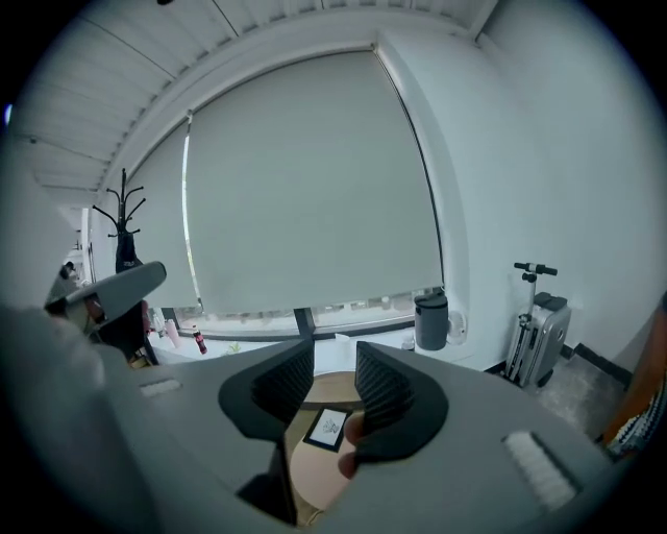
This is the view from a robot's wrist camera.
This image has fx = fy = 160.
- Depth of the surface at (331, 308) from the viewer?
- That's 1.160 m.
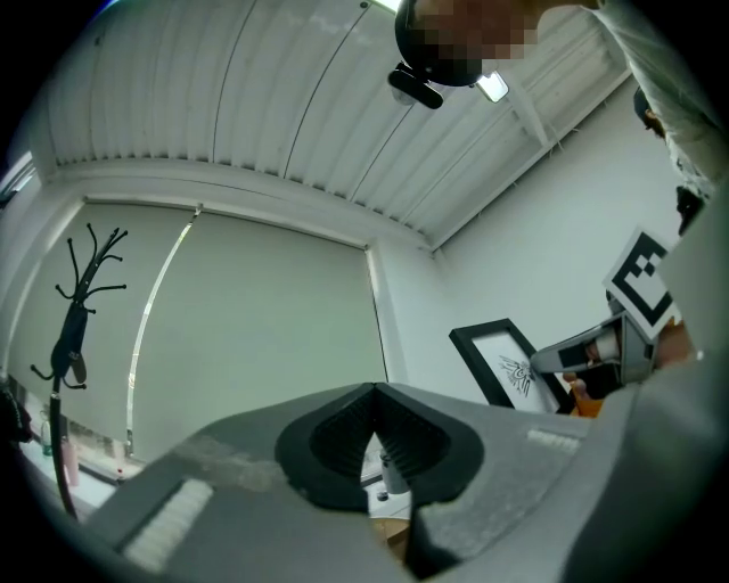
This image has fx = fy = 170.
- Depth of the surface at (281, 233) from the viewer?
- That's 1.429 m.
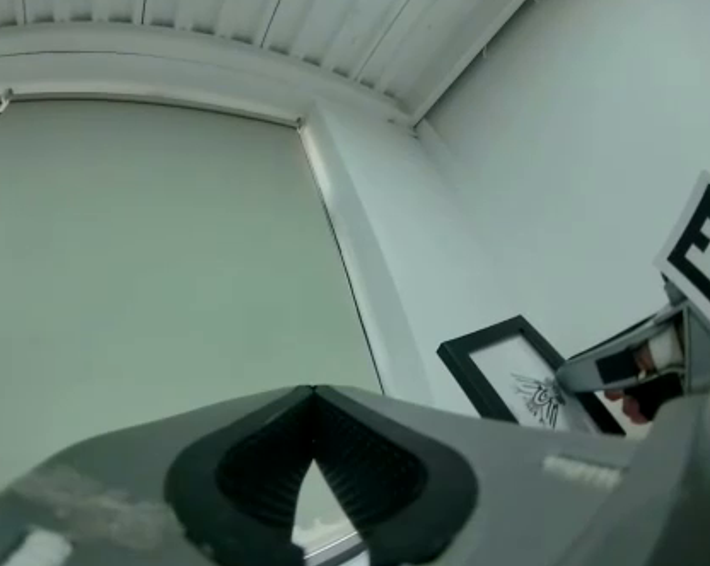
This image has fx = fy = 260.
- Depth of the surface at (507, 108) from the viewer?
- That's 1.430 m.
